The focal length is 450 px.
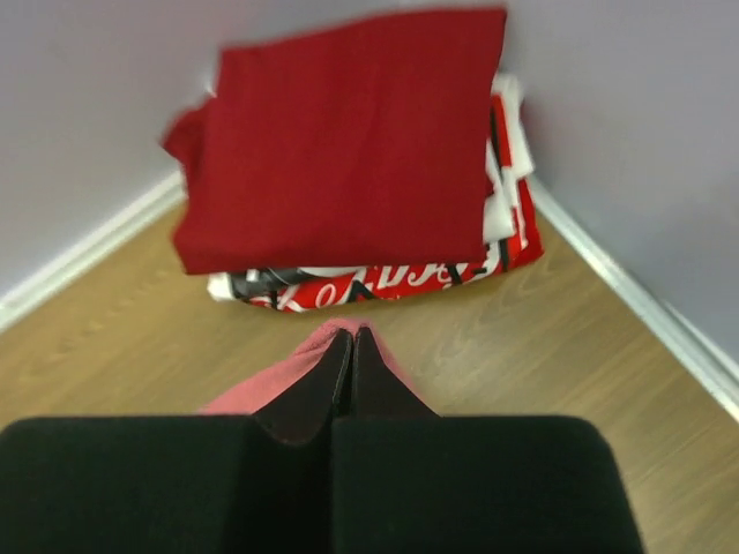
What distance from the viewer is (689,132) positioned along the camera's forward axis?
0.289 metres

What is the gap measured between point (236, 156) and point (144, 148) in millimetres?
141

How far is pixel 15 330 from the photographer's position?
47.4 centimetres

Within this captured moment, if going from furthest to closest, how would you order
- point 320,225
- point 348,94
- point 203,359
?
1. point 203,359
2. point 348,94
3. point 320,225

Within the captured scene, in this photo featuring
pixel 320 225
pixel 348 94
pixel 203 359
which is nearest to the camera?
pixel 320 225

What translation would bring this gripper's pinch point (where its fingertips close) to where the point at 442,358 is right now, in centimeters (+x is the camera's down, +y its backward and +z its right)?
(4.9, -24.8, 6.7)

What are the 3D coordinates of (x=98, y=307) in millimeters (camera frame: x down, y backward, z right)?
(29, -465, -283)

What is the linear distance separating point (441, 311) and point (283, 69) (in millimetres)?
249

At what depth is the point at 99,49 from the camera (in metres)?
0.353

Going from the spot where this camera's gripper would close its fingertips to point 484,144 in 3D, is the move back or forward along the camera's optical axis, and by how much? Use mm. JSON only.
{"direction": "forward", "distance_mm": 164}

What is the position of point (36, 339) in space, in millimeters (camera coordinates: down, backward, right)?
(63, -467, -351)

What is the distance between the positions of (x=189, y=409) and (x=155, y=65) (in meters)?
0.310

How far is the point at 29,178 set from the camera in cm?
40.1

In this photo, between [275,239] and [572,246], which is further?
[572,246]

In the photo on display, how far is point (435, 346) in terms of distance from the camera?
400 mm

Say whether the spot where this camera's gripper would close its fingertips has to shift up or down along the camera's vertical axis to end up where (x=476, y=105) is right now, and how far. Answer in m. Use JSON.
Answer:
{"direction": "up", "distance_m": 0.144}

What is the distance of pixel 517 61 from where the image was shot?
1.264 ft

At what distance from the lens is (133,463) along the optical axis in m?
0.032

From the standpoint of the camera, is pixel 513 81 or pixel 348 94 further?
pixel 513 81

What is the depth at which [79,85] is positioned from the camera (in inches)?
14.40

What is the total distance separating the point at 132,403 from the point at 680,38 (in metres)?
0.511

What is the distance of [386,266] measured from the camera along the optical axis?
36.3 centimetres

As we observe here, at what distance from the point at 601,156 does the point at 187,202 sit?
35.1 cm

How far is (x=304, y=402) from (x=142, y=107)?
0.424m

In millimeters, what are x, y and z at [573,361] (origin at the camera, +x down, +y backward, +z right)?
(69, -379, 168)

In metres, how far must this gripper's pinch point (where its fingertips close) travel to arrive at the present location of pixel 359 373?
0.045

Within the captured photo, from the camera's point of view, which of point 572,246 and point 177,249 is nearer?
point 177,249
